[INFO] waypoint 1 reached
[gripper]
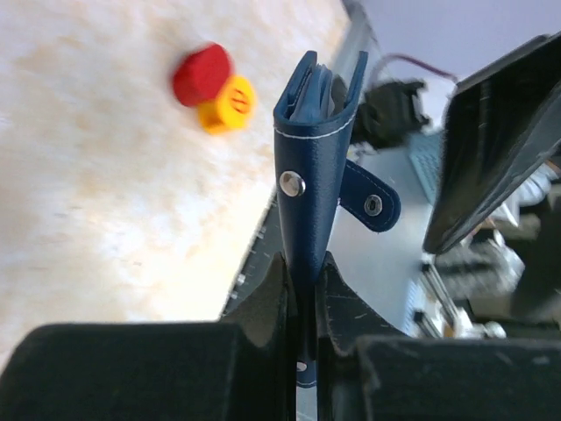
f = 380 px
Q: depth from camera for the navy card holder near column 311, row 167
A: 8.8 cm
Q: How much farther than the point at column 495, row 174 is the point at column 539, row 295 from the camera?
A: 2.6 cm
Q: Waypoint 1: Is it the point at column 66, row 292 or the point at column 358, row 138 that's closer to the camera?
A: The point at column 66, row 292
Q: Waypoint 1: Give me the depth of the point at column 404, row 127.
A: 47.7 cm
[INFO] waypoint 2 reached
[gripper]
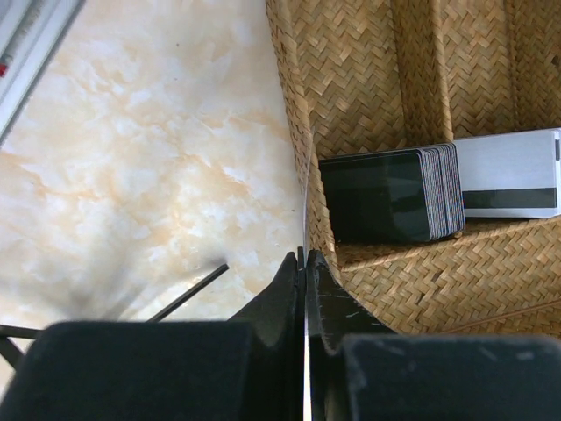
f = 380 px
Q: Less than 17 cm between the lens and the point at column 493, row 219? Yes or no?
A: No
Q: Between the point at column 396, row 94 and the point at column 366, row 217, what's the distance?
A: 9.4 cm
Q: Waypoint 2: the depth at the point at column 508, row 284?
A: 30.4 cm
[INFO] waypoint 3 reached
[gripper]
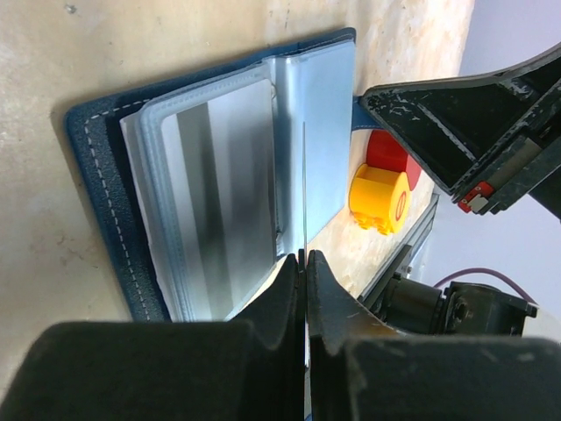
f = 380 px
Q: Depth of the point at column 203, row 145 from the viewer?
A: 11.9 cm
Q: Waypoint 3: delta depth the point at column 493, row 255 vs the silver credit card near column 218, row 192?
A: 54.4 cm
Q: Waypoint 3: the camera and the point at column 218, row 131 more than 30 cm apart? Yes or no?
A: No
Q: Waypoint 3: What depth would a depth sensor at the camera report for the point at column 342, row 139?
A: 20.4 cm
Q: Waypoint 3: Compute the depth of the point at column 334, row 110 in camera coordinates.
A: 18.7 cm
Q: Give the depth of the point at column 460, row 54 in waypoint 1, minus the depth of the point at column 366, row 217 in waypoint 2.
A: 48.3 cm
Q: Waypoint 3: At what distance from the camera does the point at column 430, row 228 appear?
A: 68.3 cm
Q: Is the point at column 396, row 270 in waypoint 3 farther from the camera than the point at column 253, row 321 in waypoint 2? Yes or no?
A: Yes
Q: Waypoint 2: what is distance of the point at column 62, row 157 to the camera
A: 26.0 cm
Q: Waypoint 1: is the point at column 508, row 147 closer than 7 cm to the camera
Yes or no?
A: No
